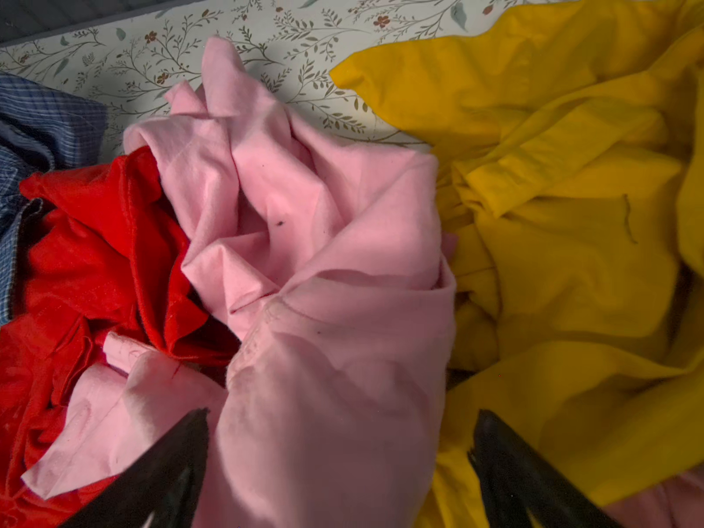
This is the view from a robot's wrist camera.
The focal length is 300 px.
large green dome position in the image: not in the image
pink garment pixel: (323,255)
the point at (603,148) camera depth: 15.1cm
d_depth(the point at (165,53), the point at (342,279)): 21.6cm
